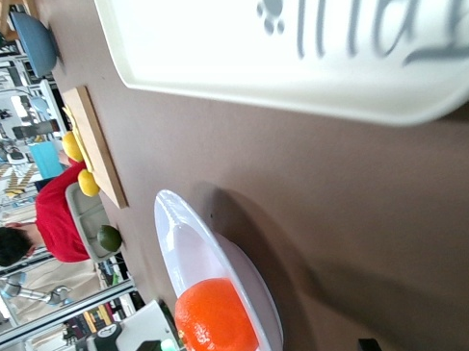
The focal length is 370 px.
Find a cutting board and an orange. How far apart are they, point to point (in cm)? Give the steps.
Cutting board: pixel (76, 98), depth ≈ 71.4 cm
Orange: pixel (213, 324), depth ≈ 25.9 cm
Offset across the image ≈ 46.3 cm
Depth offset = 71.4 - 25.9 = 45.5 cm
Straight-line distance = sqrt(offset across the image^2 + depth offset^2) = sqrt(46.3^2 + 45.5^2) = 64.9 cm
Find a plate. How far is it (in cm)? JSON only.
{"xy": [194, 254], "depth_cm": 34.4}
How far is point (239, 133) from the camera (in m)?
0.23
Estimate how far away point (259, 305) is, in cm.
24.6
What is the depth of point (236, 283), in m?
0.22
